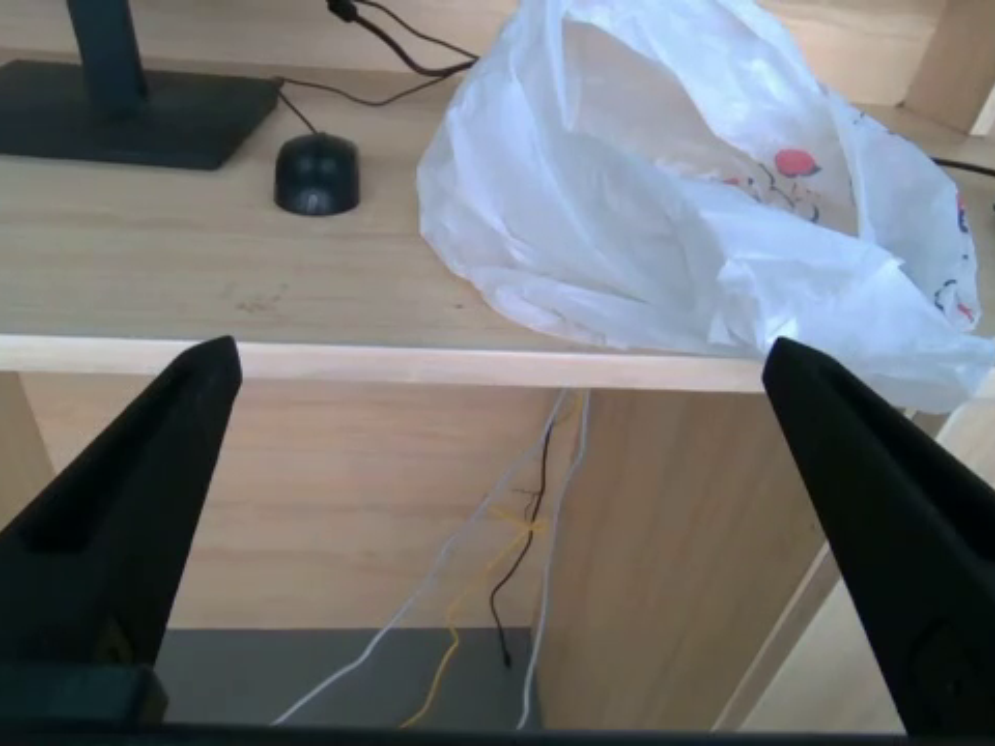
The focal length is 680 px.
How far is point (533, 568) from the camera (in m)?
1.11
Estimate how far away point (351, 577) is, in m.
1.16
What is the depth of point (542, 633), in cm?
114.6
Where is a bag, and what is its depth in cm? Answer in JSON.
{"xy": [676, 206], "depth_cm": 24.0}
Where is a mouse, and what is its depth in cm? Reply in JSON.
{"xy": [318, 177], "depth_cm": 40.7}
